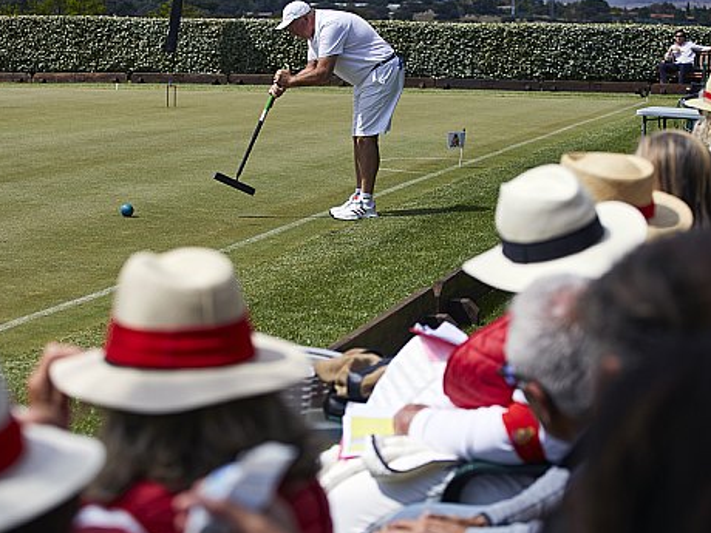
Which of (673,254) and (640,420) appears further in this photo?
(673,254)

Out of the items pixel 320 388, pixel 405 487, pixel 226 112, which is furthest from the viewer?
pixel 226 112

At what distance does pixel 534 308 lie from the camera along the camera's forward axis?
294 centimetres

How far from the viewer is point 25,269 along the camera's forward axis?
375 inches

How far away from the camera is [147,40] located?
42.3 m

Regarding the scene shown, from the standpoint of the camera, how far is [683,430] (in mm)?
1458

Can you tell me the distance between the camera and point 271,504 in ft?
6.35

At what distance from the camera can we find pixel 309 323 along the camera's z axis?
7.55 m

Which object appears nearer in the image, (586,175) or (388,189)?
(586,175)

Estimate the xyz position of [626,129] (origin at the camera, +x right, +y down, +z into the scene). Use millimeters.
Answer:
(4203, -2132, 21192)

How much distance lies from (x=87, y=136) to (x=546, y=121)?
8.44 meters

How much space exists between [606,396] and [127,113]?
23832 millimetres

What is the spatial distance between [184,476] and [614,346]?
82cm

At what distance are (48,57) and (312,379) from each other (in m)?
40.0

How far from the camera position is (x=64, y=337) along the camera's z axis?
742cm

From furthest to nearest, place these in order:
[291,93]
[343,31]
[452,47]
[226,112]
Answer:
[452,47]
[291,93]
[226,112]
[343,31]

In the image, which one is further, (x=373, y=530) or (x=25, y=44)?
(x=25, y=44)

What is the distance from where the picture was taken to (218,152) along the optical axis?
1757 cm

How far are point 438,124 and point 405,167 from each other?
6.59 m

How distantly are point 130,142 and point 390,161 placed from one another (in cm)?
403

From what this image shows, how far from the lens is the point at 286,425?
8.71 ft

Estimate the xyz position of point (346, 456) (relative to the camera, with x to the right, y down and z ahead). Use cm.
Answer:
(-3, 57, 406)

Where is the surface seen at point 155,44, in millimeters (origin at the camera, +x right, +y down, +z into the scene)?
(-6167, -6857, 42134)
